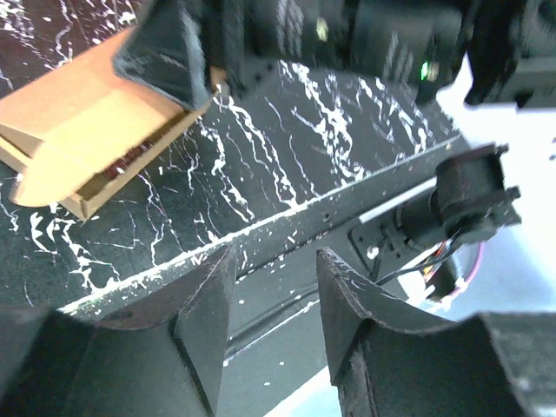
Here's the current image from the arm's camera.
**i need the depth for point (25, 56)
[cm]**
The depth is 32.9 centimetres.

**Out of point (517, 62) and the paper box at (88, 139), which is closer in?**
Point (517, 62), I think.

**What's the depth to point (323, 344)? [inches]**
13.6 inches, roughly.

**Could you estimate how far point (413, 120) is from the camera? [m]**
Looks like 0.551 metres.

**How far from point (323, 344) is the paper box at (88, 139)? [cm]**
Somewhere around 28.1 centimetres.

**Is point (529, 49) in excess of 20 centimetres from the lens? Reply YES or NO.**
NO

